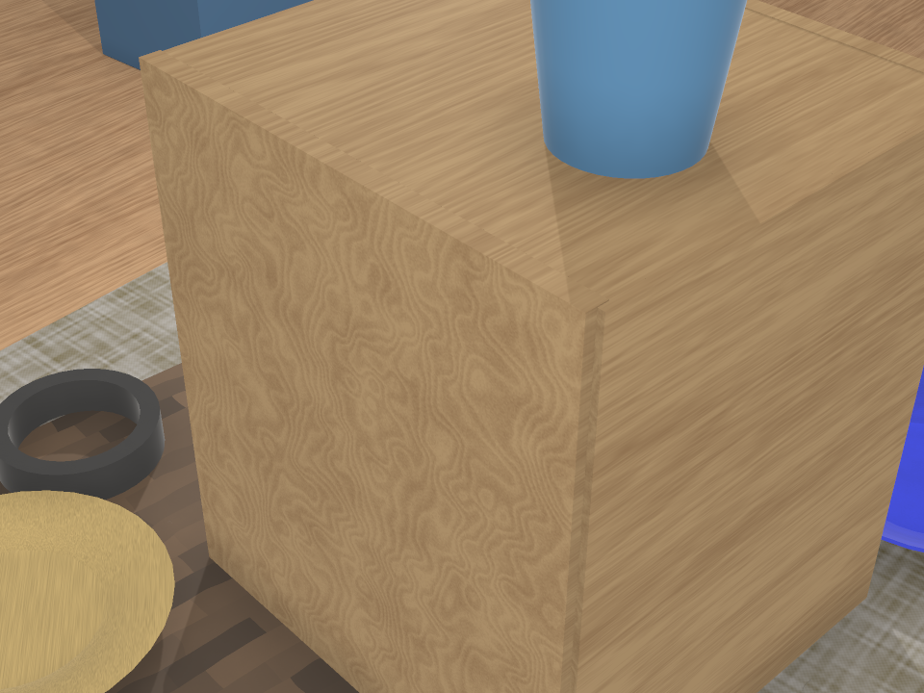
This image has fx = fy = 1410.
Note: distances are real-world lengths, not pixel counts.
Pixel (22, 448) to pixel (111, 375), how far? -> 67 millimetres
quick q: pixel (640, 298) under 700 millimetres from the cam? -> yes
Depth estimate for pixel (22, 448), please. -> 848 millimetres
